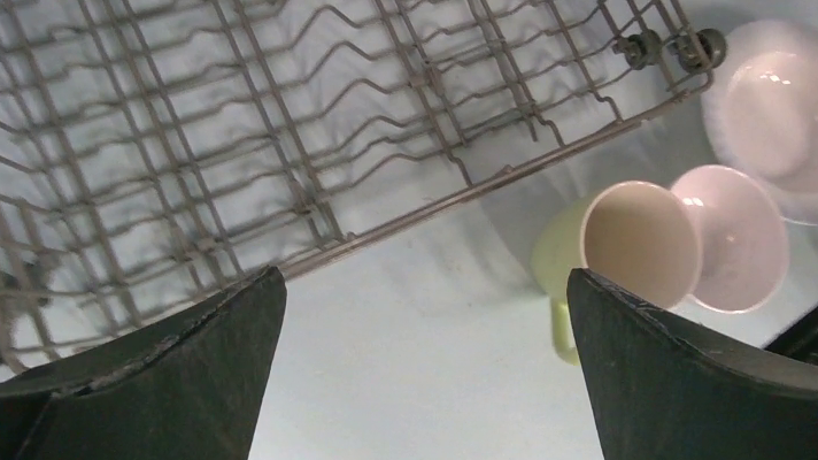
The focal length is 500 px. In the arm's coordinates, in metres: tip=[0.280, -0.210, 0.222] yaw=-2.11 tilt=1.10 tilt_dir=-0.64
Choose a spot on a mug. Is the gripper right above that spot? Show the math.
Mug: pixel (624, 232)
Going straight down, the gripper lands at: (368, 304)
Offset right in the image ≈ 0.173 m
Offset up in the image ≈ 0.048 m
Image right, in the arm's axes = (cos(yaw), sin(yaw)) = (cos(-2.11), sin(-2.11)) = (-0.513, -0.858)
Image up, in the arm's axes = (-sin(yaw), cos(yaw)) = (0.858, -0.513)
Move = offset right * image right + offset up * image up = 0.173 * (-0.513, -0.858) + 0.048 * (0.858, -0.513) = (-0.048, -0.173) m
Goal = tip + move = (0.280, -0.210) + (-0.048, -0.173) = (0.232, -0.383) m
Length of the move = sqrt((-0.048)^2 + (-0.173)^2) = 0.180 m
Lined up (within 0.02 m)? 0.180 >= 0.02, so no
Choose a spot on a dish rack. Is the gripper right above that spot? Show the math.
Dish rack: pixel (228, 104)
Going straight down, the gripper lands at: (368, 304)
Offset right in the image ≈ -0.105 m
Offset up in the image ≈ 0.143 m
Image right, in the arm's axes = (cos(yaw), sin(yaw)) = (cos(-2.11), sin(-2.11)) = (-0.513, -0.858)
Image up, in the arm's axes = (-sin(yaw), cos(yaw)) = (0.858, -0.513)
Move = offset right * image right + offset up * image up = -0.105 * (-0.513, -0.858) + 0.143 * (0.858, -0.513) = (0.177, 0.017) m
Goal = tip + move = (0.280, -0.210) + (0.177, 0.017) = (0.457, -0.193) m
Length of the move = sqrt(0.177^2 + 0.017^2) = 0.178 m
Lined up (within 0.02 m)? 0.178 >= 0.02, so no
